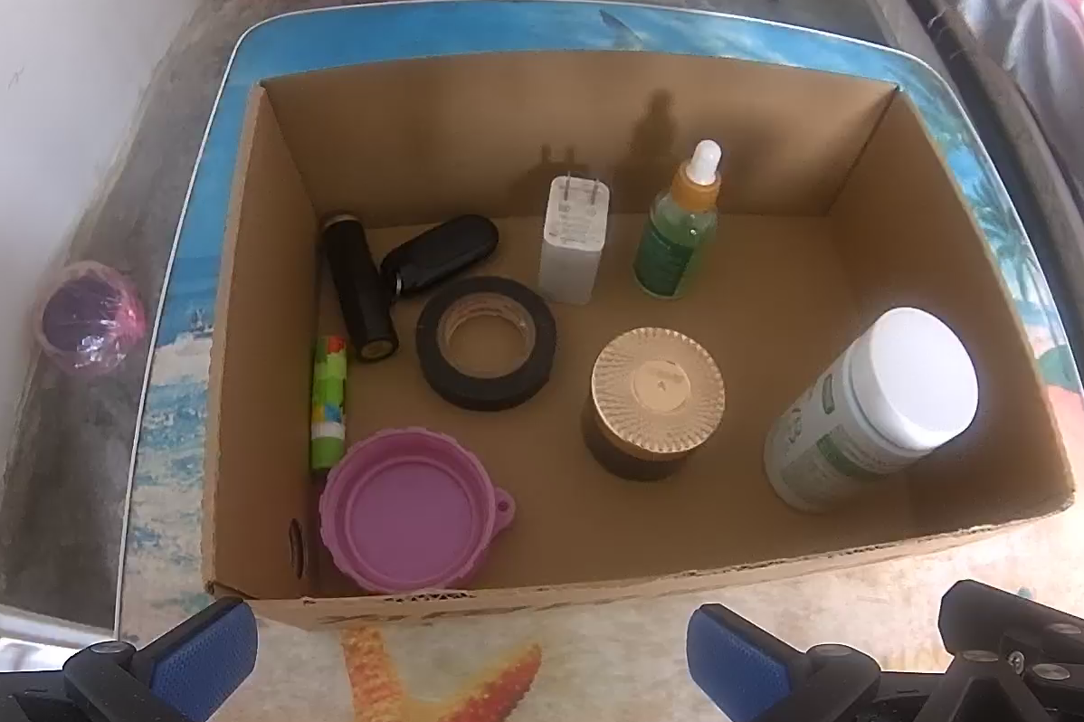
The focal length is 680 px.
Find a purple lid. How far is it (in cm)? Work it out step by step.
Pixel: (411, 512)
Endpoints: (341, 460), (477, 568)
Apparent size = √((477 - 341)² + (568 - 460)²) = 174 px
Real size ≈ 7.1 cm
Depth = focal length · real size / apparent size = 680 · 7.1 / 174 = 27.7 cm
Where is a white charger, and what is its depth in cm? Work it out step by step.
Pixel: (575, 238)
Endpoints: (542, 235), (604, 245)
Apparent size = √((604 - 542)² + (245 - 235)²) = 63 px
Real size ≈ 2.8 cm
Depth = focal length · real size / apparent size = 680 · 2.8 / 63 = 30.2 cm
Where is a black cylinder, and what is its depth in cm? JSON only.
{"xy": [359, 287], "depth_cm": 30.6}
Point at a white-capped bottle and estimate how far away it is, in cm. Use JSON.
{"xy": [876, 404], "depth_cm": 19.9}
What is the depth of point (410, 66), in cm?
24.4
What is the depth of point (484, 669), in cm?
26.9
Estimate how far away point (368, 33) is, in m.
0.402
